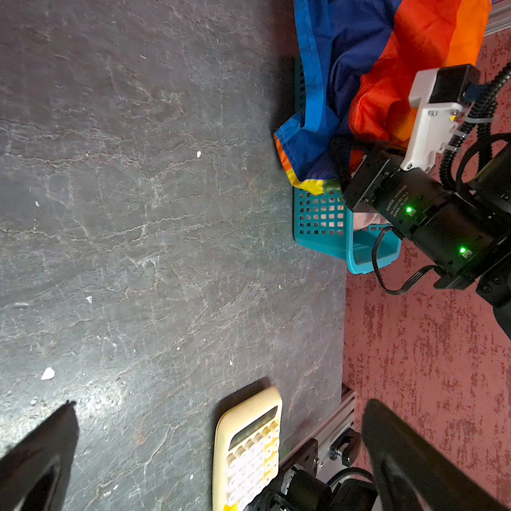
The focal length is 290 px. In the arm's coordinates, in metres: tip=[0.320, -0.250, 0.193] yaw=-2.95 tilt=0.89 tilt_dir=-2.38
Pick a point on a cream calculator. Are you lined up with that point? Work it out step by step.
Cream calculator: pixel (247, 433)
Spot straight below the gripper: (45, 320)
Offset right in the picture ≈ 0.219 m
Offset up in the picture ≈ -0.173 m
Picture right, in the arm's axes = (cos(yaw), sin(yaw)) = (cos(-2.95), sin(-2.95)) = (-0.982, -0.190)
Picture up, in the arm's axes = (-sin(yaw), cos(yaw)) = (0.190, -0.982)
Move = offset right × picture right + offset up × picture up = 0.219 × (-0.982, -0.190) + (-0.173) × (0.190, -0.982) = (-0.248, 0.128) m
New position = tip + move = (0.320, -0.250) + (-0.248, 0.128) = (0.072, -0.122) m
Length of the move = √((-0.248)² + 0.128²) = 0.279 m
Lined up (within 0.02 m)? 0.279 ≥ 0.02, so no
